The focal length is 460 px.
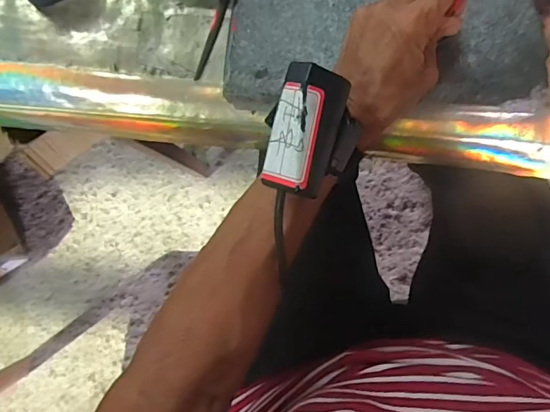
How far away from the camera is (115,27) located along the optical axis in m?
0.412

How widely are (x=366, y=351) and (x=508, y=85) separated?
22.8 centimetres

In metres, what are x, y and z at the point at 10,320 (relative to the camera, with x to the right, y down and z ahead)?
(-0.510, 0.215, 0.949)

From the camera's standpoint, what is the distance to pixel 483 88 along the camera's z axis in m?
0.333

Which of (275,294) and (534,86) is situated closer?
(275,294)

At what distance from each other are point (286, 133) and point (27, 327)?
89.7cm

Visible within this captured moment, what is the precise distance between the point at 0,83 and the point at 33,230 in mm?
590

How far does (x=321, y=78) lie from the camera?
0.775 feet

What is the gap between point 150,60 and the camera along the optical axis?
0.408 m

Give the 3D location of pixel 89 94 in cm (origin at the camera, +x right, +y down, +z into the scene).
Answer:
(-16.9, -10.5, 41.8)

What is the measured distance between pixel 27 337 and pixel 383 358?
0.838 metres

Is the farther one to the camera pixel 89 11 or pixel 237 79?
pixel 89 11

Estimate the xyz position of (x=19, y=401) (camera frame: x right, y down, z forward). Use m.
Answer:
(-0.480, 0.362, 0.944)

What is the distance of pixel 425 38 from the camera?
0.830 ft

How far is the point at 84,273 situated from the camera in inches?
37.10

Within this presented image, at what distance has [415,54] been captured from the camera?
25.8 cm

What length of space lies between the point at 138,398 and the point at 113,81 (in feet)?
0.920

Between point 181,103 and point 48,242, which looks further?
point 48,242

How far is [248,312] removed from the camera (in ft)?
0.876

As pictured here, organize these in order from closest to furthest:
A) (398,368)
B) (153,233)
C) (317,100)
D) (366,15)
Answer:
1. (317,100)
2. (366,15)
3. (398,368)
4. (153,233)

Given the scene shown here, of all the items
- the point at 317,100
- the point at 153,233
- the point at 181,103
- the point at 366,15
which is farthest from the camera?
the point at 153,233

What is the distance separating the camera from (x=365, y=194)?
932mm
